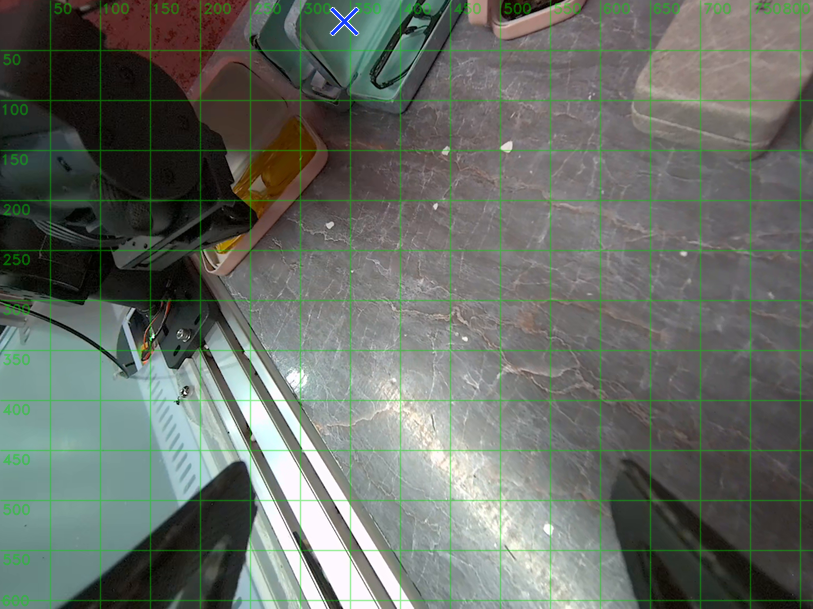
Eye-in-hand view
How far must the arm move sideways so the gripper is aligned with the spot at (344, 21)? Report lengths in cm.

left by 7.4 centimetres

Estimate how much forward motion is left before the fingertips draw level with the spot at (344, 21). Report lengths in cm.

around 30.5 centimetres

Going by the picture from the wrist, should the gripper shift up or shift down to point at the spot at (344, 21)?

up

